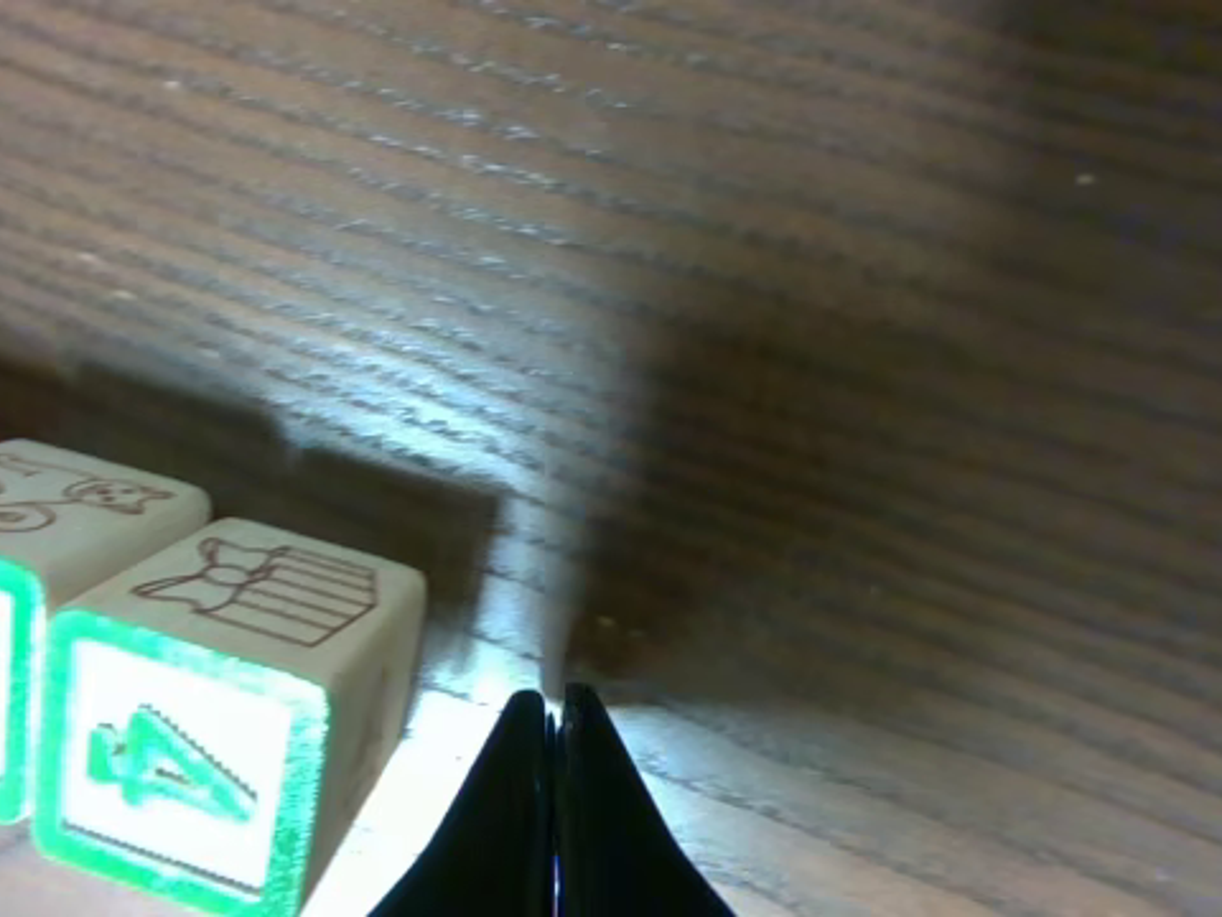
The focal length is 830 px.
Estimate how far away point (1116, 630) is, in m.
0.091
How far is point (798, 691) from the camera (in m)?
0.099
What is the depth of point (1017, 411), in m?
0.088
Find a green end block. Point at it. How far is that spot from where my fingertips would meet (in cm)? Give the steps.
Where the fingertips would meet: pixel (535, 758), depth ≈ 9.5 cm
Green end block: pixel (179, 765), depth ≈ 7.9 cm
Ahead = object depth − fingertip depth = 7.9 − 9.5 = -1.6 cm
Right of the fingertips ≈ -3.4 cm
Down from the fingertips ≈ -0.5 cm
Distance = √(ahead² + right² + down²) = √((-1.6)² + (-3.4)² + (-0.5)²) = 3.8 cm
